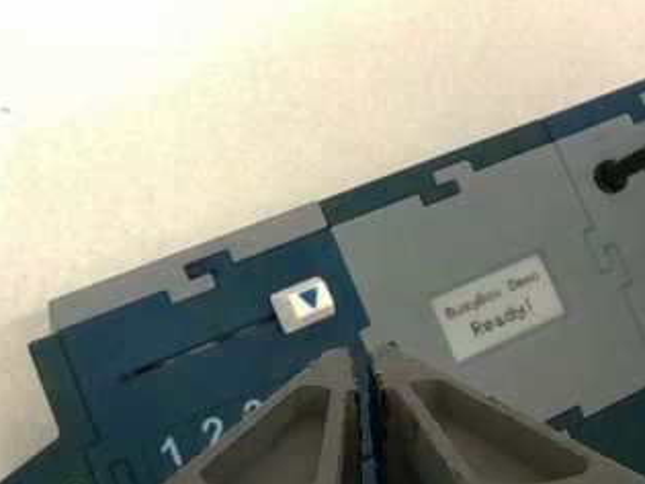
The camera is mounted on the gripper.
depth check: the point at (345, 150) beyond the point at (406, 429)?
Yes
Guess how far the point at (465, 165) is from the lens. Give it in cm. Roughly is fine. Just the number.
33
In this image, which is closer: the point at (220, 58) or the point at (435, 415)?
point at (435, 415)
Would you say the point at (351, 130) lies more than 25 centimetres from where the camera is?
Yes
need distance the point at (465, 165) to the point at (345, 150)
Give it in cm. Roughly is fine. Just the number.
9
Is the point at (127, 165) in excess of 20 centimetres from the lens?
Yes
